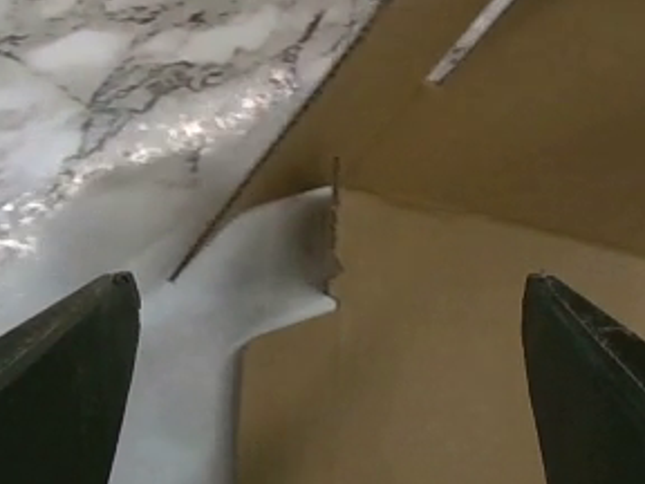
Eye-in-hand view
Question: Tell me the distance from the viewpoint to the spot at pixel x=466, y=88.
Answer: 0.204 m

Question: Distance of the spot at pixel x=442, y=415 from the lens?
Answer: 0.227 m

Question: Where along the depth axis is the spot at pixel x=377, y=236, counting from the camera?
Answer: 0.229 m

Question: Depth reading at the spot at pixel x=366, y=328?
Answer: 0.222 m

Question: Estimate, in the real 3D scene, the distance from the spot at pixel x=478, y=169 to the spot at pixel x=466, y=88.
Answer: 0.032 m

Question: What depth would a depth sensor at the camera report for the spot at pixel x=422, y=438?
Answer: 0.223 m

Question: How much distance separates the camera from the spot at pixel x=330, y=314?
Answer: 0.217 m

